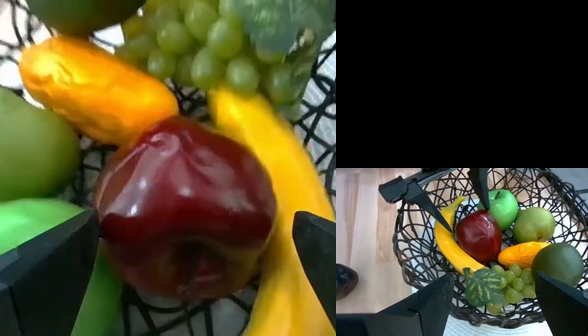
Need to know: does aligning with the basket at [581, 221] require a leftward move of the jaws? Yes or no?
no
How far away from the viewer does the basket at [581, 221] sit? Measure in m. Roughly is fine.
0.40
